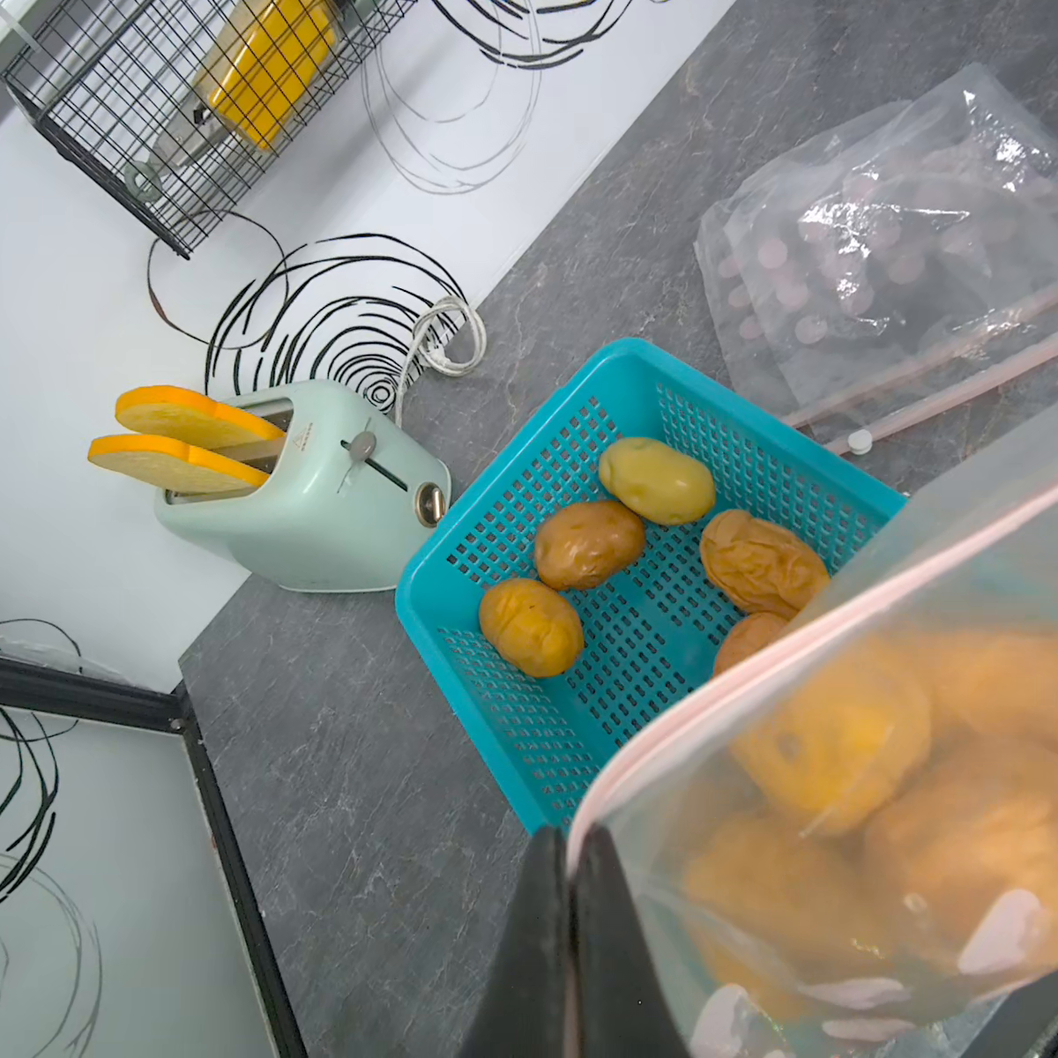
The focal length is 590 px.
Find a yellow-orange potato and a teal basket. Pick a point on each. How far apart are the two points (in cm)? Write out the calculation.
Yellow-orange potato: pixel (588, 541), depth ≈ 44.3 cm
Teal basket: pixel (547, 729), depth ≈ 41.6 cm
Offset in the image plane ≈ 12.6 cm
Depth offset = 44.3 - 41.6 = 2.7 cm
Total distance = sqrt(offset in the image plane^2 + depth offset^2) = sqrt(12.6^2 + 2.7^2) = 12.9 cm
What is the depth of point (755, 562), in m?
0.383
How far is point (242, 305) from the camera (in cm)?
58.1
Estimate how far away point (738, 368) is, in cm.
51.5
